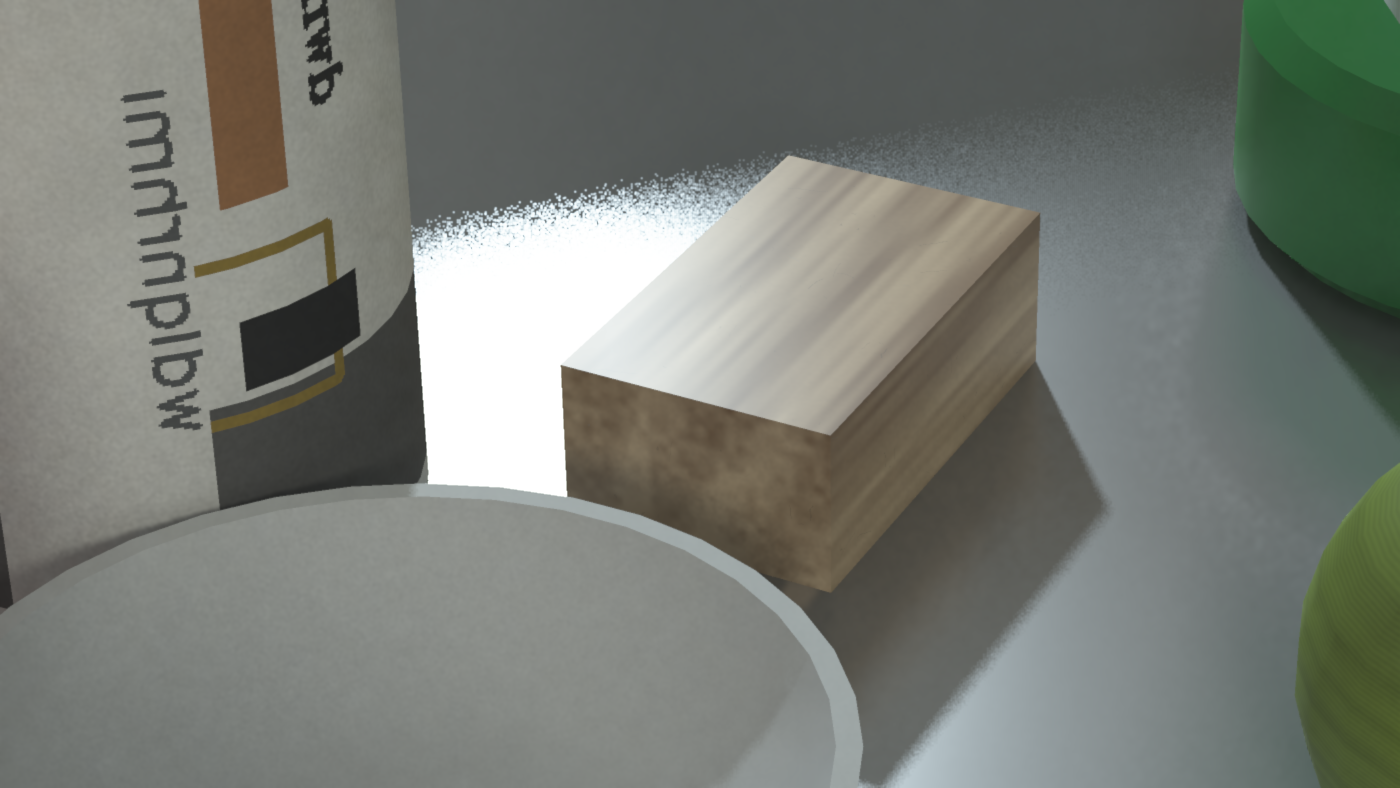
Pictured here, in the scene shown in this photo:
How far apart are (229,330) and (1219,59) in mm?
221

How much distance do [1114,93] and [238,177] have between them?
0.203m

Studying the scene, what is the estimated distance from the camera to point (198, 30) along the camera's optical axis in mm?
413

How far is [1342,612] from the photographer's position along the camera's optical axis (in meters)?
0.391

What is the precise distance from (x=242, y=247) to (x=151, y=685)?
0.175 feet

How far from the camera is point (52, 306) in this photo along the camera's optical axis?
0.427 m

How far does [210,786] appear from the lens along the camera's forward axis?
427 mm

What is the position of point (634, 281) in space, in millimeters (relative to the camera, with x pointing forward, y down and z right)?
(537, -17, -10)

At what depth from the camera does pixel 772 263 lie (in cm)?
49.2

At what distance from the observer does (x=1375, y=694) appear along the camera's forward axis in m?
0.385

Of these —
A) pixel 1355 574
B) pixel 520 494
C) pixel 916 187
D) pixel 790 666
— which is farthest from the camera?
pixel 916 187

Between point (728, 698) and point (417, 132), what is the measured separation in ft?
0.594

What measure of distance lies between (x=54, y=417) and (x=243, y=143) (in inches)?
1.64

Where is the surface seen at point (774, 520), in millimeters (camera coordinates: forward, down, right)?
(466, 16, 10)

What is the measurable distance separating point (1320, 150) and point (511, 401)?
12.1 centimetres

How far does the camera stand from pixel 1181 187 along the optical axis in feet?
1.833

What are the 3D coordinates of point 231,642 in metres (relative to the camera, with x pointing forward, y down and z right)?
(0.439, 0.030, -0.057)

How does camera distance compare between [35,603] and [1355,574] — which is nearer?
[1355,574]

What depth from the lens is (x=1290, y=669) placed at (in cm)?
45.0

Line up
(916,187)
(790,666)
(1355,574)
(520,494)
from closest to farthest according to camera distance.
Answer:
(1355,574) < (790,666) < (520,494) < (916,187)

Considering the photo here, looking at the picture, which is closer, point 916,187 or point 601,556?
point 601,556

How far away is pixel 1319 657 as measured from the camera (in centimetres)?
39.4

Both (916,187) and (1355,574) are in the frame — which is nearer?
(1355,574)
